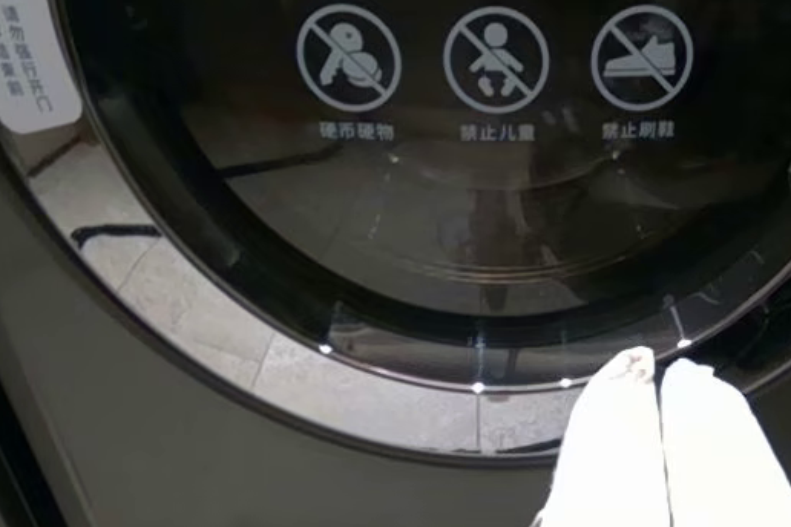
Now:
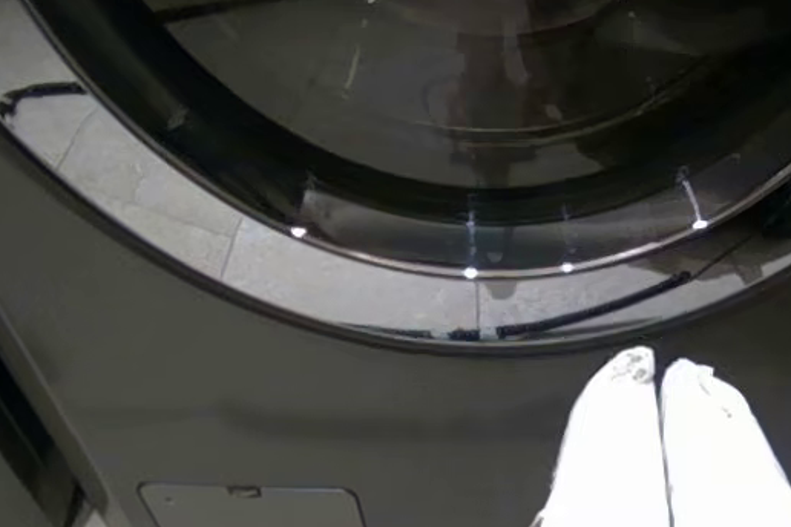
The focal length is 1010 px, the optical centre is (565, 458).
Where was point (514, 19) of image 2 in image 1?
[517, 176]
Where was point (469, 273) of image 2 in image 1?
[477, 388]
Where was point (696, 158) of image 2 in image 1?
[678, 290]
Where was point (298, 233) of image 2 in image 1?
[325, 350]
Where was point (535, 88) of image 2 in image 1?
[534, 234]
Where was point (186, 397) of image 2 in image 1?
[209, 505]
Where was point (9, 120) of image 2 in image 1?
[80, 250]
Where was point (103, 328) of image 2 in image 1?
[140, 438]
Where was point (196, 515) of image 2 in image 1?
out of view
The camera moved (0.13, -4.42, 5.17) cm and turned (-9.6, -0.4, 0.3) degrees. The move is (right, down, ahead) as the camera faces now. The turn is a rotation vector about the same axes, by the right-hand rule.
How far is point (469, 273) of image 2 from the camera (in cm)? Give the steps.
Same point in image 1: (477, 388)
Lens distortion: small
With the camera's turn undone = (477, 388) rotated by (9.6, 0.4, -0.3) degrees = (481, 215)
Disparity in y = 215 − 273 = -58 px
Pixels from centre = 215 − 458 = -243 px
Depth = (focal length × move down − pixels from centre × move ahead) / disparity = (1010 × (-4.42) − (-243) × 5.17) / (-58) = (-4464.2 − (-1256.31)) / (-58) = -3207.89 / (-58) = 55.3 cm
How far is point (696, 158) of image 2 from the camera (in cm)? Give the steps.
Same point in image 1: (678, 290)
Lens distortion: small
With the camera's turn undone = (678, 290) rotated by (9.6, 0.4, -0.3) degrees = (689, 108)
Disparity in y = 108 − 158 = -50 px
Pixels from centre = 108 − 458 = -350 px
Depth = (focal length × move down − pixels from centre × move ahead) / disparity = (1010 × (-4.42) − (-350) × 5.17) / (-50) = (-4464.2 − (-1809.5)) / (-50) = -2654.7 / (-50) = 53.1 cm
